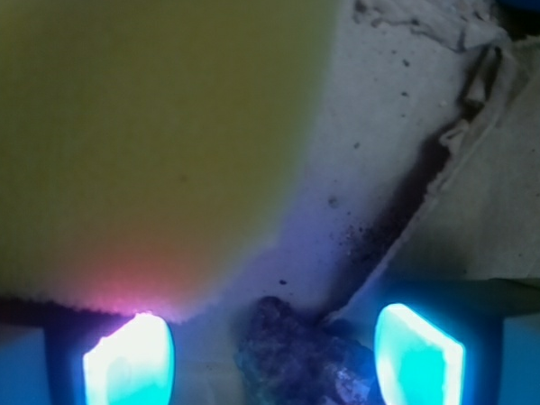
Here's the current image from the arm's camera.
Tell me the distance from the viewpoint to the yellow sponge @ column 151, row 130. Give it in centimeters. 5.2cm.
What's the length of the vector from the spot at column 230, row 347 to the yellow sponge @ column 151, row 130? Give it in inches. 2.2in.
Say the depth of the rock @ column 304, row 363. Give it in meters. 0.060m.
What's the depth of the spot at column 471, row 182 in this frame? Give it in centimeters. 6.4cm.
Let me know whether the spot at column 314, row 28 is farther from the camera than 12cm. No.
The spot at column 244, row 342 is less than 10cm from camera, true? Yes.
